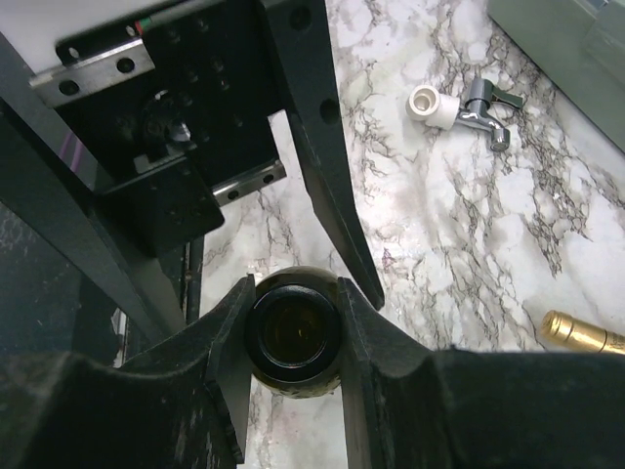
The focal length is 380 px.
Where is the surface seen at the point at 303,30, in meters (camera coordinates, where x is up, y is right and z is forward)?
(0.069, -0.004, 0.128)

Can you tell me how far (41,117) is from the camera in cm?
54.2

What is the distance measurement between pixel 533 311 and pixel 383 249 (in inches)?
6.36

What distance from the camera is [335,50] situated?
20.51 inches

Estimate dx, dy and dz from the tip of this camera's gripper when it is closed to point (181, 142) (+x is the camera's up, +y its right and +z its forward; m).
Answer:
(0.060, -0.051, 0.012)

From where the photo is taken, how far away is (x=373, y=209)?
437 millimetres

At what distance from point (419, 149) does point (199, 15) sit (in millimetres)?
369

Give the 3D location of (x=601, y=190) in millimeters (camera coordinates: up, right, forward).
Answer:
(52, 311, 412)

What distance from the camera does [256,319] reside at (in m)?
0.116

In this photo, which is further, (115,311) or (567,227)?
(115,311)

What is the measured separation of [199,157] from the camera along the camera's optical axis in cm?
16.7

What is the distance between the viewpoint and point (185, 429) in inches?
2.60

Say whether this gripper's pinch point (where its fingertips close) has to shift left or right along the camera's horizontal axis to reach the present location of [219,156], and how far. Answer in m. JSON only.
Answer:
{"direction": "left", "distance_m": 0.037}

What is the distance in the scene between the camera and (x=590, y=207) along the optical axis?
0.408 metres

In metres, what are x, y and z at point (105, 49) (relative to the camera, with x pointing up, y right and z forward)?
(0.064, -0.071, 0.128)

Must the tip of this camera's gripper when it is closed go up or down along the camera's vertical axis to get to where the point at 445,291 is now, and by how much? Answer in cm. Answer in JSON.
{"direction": "down", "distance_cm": 3.7}

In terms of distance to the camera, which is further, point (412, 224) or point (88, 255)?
point (412, 224)

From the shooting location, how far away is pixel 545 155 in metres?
0.433

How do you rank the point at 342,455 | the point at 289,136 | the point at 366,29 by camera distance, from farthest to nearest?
the point at 366,29, the point at 289,136, the point at 342,455

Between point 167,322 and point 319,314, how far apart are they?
0.069m

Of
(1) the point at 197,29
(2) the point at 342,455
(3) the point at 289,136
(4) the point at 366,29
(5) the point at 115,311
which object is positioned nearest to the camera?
(1) the point at 197,29

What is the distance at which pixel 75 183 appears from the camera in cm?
13.1

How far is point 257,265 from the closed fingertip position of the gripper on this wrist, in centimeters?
28.9

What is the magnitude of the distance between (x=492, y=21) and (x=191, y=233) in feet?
1.706

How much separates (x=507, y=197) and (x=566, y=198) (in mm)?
63

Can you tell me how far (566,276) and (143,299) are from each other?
1.328ft

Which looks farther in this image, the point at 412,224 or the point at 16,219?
the point at 16,219
